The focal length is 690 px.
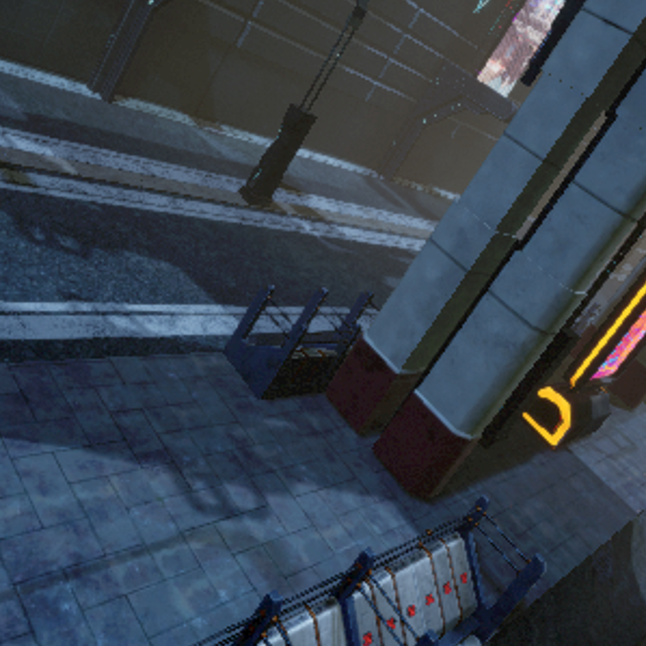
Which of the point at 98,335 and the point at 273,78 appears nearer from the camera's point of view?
the point at 98,335

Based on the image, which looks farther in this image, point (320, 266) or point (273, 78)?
point (273, 78)

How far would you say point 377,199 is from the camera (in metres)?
22.5

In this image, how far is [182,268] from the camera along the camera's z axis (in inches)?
463

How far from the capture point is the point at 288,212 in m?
16.8

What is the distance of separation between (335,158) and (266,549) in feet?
60.5

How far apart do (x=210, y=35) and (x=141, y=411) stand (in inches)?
497

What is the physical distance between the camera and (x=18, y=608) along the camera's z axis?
598 centimetres

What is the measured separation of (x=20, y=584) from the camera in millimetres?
6138

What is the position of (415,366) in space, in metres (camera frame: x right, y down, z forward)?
(1.37, 0.56, 10.13)

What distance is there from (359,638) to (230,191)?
11351mm

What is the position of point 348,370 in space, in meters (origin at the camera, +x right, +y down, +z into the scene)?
(0.41, 0.63, 10.39)

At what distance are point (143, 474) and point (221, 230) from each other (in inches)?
277

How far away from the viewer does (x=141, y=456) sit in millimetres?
7920

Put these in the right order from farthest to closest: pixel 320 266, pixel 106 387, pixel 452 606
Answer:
pixel 320 266, pixel 106 387, pixel 452 606

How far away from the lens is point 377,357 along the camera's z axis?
396 inches

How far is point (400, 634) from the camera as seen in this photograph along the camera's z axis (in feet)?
23.6

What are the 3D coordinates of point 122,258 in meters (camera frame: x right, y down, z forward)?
(-3.11, -1.09, 11.02)

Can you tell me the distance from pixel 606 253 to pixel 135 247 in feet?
24.0

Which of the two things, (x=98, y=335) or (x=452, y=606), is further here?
(x=98, y=335)

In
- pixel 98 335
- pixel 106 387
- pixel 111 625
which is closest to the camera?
pixel 111 625

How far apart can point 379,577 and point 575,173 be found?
540 centimetres

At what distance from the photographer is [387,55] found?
73.3ft
